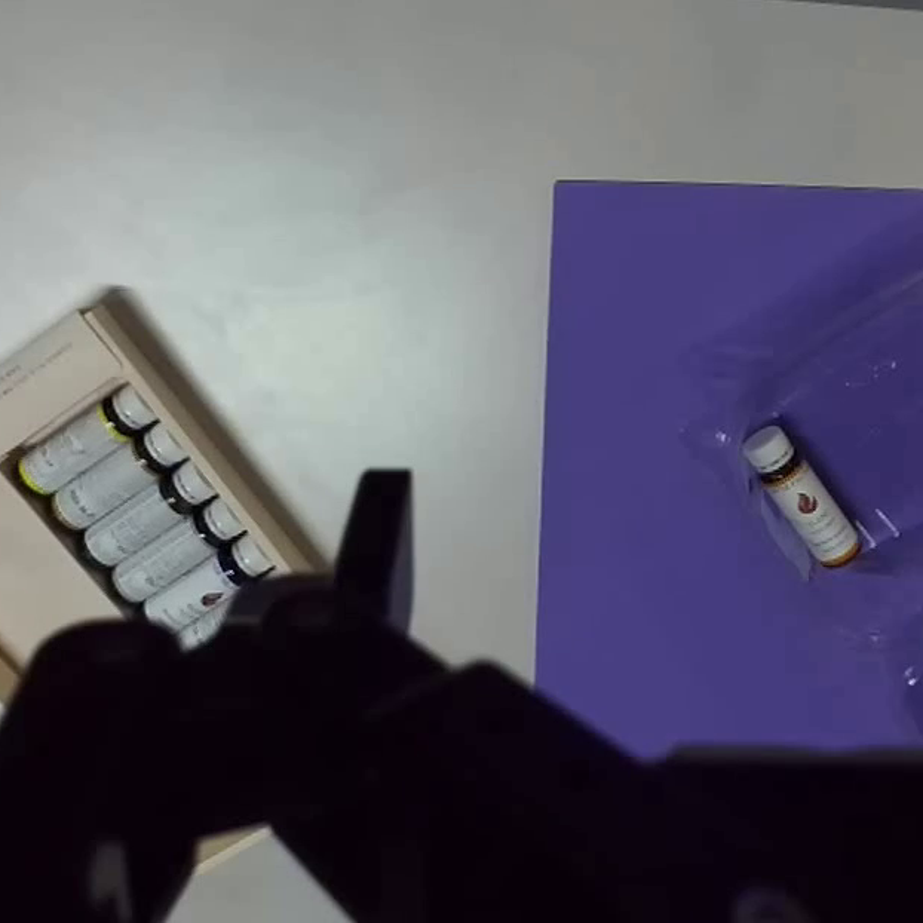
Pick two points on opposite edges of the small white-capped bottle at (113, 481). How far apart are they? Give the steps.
Real size ≈ 7.5 cm
Endpoints: (57, 519), (176, 440)
Apparent size = √((176 - 57)² + (519 - 440)²) = 143 px
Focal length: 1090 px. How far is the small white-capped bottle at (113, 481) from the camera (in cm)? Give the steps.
Depth = focal length × real size / apparent size = 1090 × 7.5 / 143 = 57.2 cm
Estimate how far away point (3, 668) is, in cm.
59.2
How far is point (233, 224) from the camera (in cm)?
52.6
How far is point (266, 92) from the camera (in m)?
0.507
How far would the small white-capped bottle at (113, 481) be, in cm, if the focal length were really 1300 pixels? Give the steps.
Depth = focal length × real size / apparent size = 1300 × 7.5 / 143 = 68.2 cm
